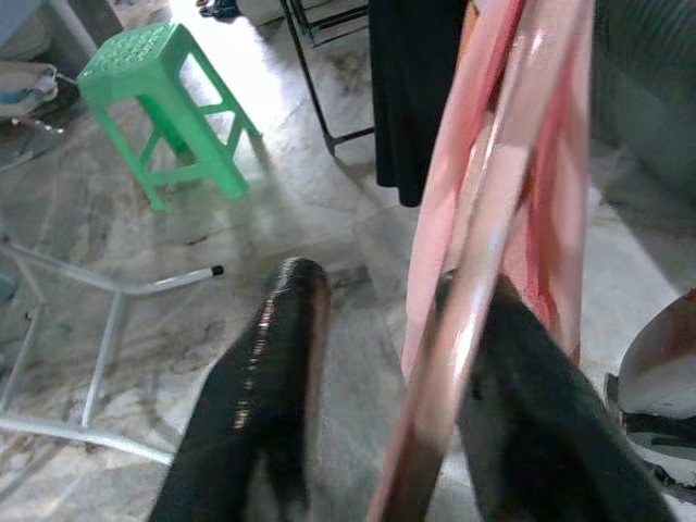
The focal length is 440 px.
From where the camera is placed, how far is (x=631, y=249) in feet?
3.098

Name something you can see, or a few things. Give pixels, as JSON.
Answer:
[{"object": "hanger", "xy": [494, 234]}]

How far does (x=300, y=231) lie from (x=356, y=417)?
1.673 feet

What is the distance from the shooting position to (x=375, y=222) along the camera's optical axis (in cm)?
112.1

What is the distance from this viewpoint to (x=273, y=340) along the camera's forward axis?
0.222 feet

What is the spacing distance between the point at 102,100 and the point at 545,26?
1.326 metres

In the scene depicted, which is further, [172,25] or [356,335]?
[172,25]

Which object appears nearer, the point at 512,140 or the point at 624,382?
the point at 512,140

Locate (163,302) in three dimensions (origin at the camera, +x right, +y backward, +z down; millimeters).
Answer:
(-492, -1143, 110)

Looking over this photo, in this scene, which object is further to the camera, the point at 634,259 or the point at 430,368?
the point at 634,259

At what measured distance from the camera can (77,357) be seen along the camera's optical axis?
43.60 inches

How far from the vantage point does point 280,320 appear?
7.2 centimetres

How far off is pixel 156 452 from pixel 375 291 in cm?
54.7

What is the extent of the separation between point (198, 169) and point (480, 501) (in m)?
1.323

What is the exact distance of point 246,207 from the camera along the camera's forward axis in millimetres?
1283

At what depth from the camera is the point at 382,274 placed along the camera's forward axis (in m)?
1.028

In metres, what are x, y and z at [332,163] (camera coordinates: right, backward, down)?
(-0.063, -1.298, -0.283)

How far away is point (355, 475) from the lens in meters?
0.809
